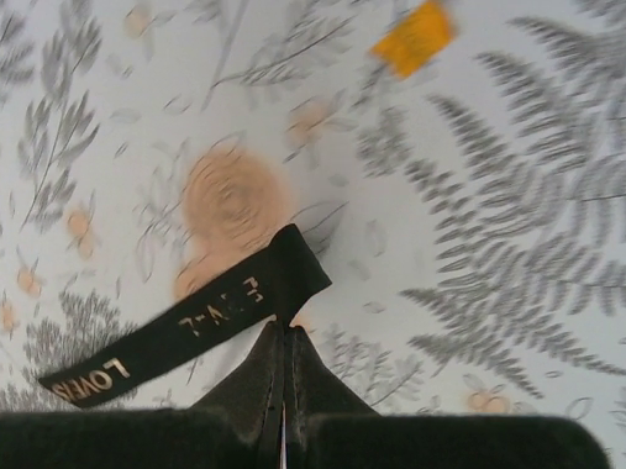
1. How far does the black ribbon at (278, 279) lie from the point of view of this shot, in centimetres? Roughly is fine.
Roughly 19 cm.
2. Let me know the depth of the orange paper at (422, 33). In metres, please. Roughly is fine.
Roughly 0.15 m.
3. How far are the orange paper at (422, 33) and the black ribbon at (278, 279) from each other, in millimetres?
Roughly 99 mm.
